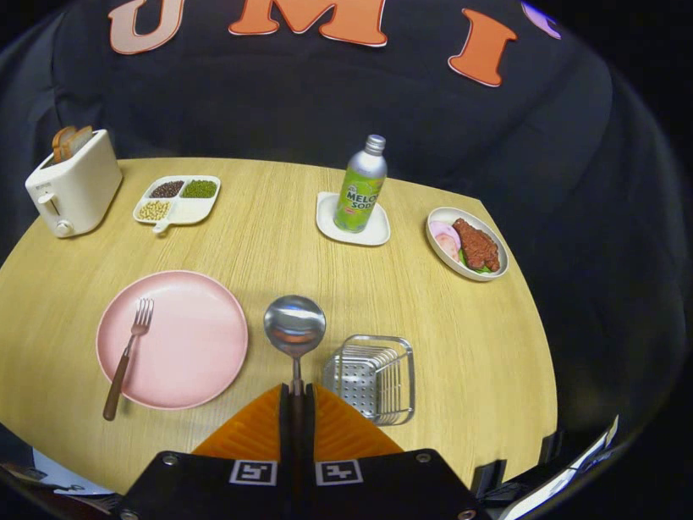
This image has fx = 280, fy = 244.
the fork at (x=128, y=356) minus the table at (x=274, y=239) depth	-213 millimetres
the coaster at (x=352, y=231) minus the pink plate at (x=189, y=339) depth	191 millimetres
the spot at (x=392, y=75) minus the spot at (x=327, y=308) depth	111 millimetres
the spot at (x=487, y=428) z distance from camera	284 millimetres
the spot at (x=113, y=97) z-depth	439 millimetres
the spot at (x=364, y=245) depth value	470 millimetres
